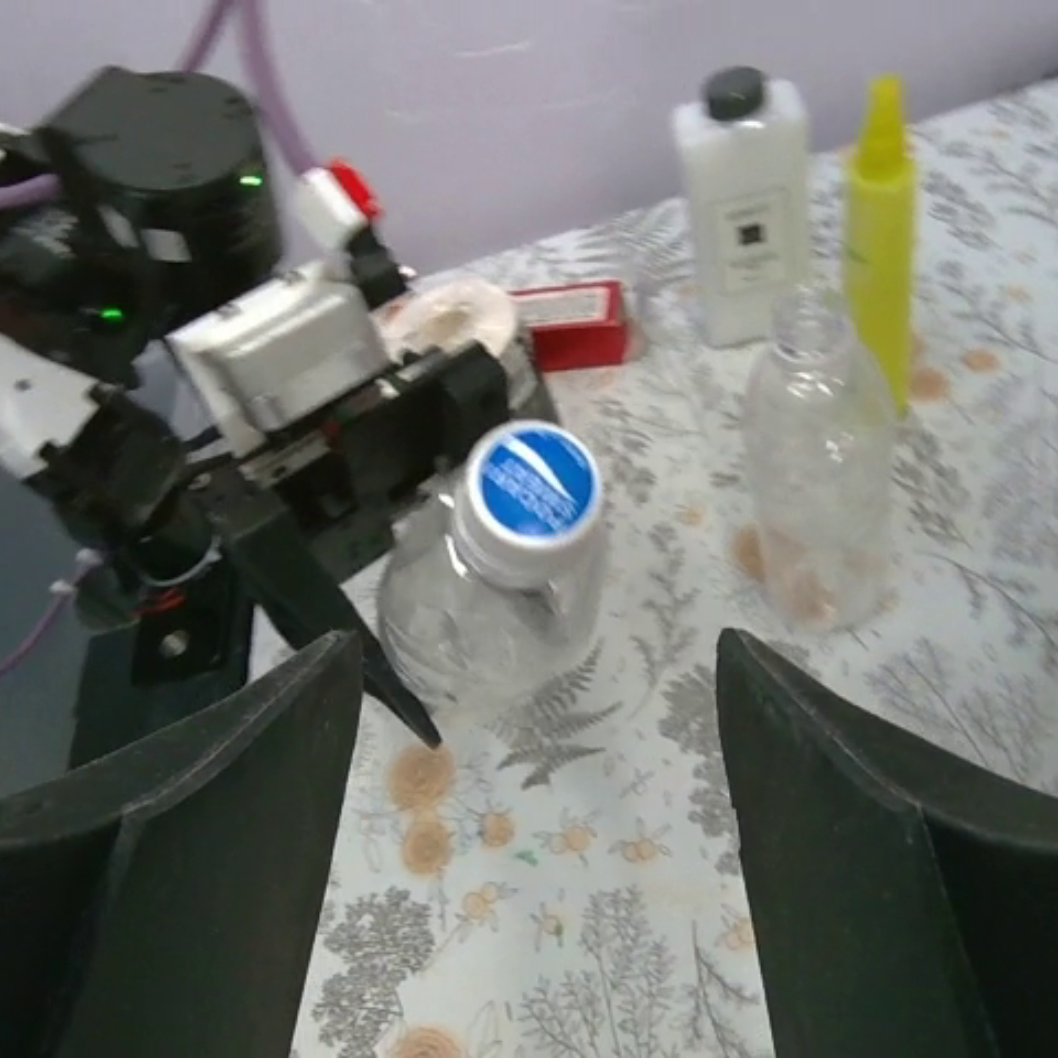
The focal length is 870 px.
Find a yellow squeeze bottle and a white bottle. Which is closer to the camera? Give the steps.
Yellow squeeze bottle: at (880, 225), depth ~ 43.3 cm
White bottle: at (743, 137), depth ~ 49.2 cm
Depths: 43.3 < 49.2
Closer to the camera: yellow squeeze bottle
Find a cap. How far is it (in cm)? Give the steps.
Position in the image: (527, 516)
Edges: (503, 585), (556, 426)
Apparent size = sqrt((556 - 503)**2 + (585 - 426)**2) = 168 px
Real size ~ 3.6 cm
Distance = focal length * real size / apparent size = 870 * 3.6 / 168 = 18.6 cm
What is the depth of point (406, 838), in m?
0.467
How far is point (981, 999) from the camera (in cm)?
6.2
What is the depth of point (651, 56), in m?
0.696
